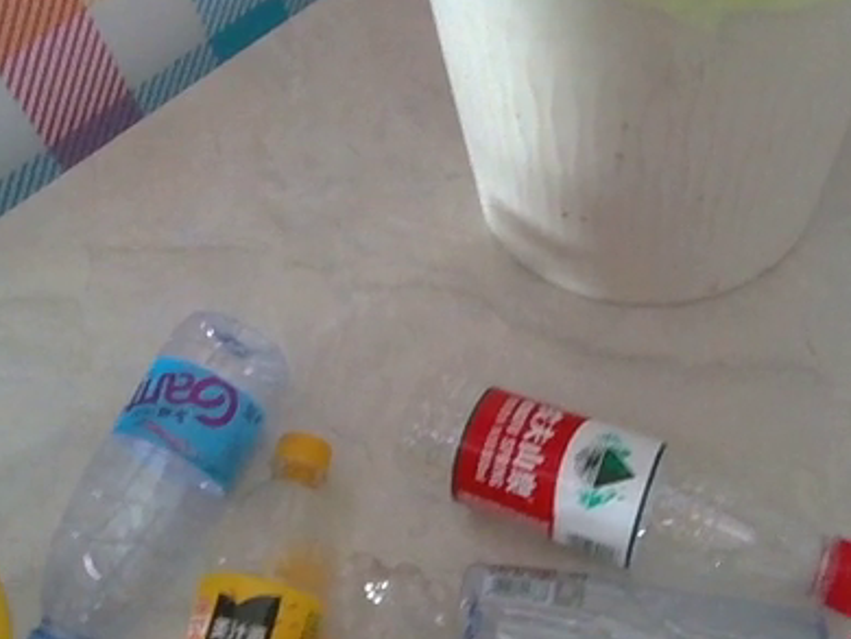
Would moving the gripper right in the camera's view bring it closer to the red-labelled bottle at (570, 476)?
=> Yes.
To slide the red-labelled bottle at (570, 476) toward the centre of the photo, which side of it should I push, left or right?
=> Right.
